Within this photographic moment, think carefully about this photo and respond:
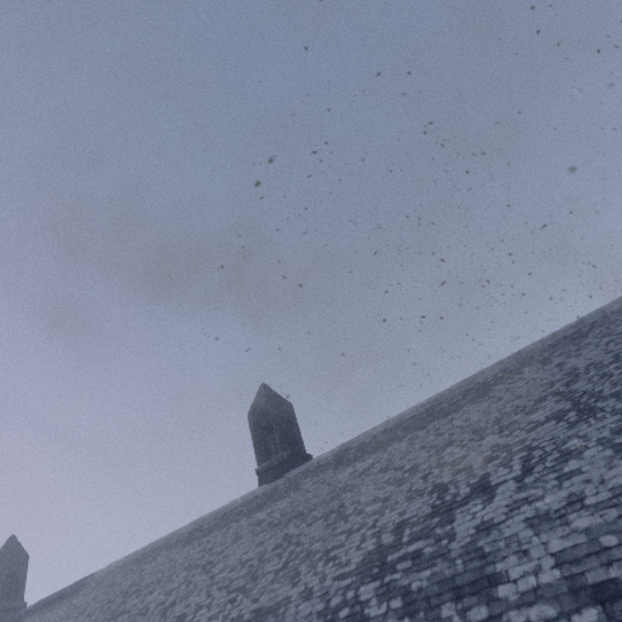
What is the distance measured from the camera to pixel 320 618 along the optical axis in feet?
29.4

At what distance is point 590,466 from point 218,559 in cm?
1103

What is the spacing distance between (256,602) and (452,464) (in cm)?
579

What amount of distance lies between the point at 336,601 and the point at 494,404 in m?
6.30

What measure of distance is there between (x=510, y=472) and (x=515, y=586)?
2.61m

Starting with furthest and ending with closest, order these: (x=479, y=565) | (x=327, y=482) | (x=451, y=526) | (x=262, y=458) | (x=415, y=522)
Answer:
(x=262, y=458)
(x=327, y=482)
(x=415, y=522)
(x=451, y=526)
(x=479, y=565)

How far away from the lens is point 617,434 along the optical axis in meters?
8.52

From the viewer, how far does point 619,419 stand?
8820 millimetres

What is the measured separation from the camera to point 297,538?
1233 centimetres

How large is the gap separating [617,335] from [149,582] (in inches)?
658

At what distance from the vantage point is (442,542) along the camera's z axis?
8.78m

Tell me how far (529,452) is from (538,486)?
1.09 metres

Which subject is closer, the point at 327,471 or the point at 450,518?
the point at 450,518

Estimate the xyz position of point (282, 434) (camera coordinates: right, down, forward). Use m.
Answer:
(-1.23, 4.81, 17.12)

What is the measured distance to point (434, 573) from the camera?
821 centimetres

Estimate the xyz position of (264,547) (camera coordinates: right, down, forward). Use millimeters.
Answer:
(-1476, 6917, 12951)

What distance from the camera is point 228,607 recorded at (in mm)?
11234

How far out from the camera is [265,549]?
42.1 ft

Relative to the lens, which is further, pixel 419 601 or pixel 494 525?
pixel 494 525

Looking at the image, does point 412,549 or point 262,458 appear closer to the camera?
point 412,549

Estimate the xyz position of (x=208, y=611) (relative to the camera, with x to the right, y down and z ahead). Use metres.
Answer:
(-2.80, 7.91, 11.60)

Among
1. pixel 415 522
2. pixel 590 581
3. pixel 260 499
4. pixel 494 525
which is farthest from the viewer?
pixel 260 499

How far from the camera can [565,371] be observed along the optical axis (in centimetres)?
1150
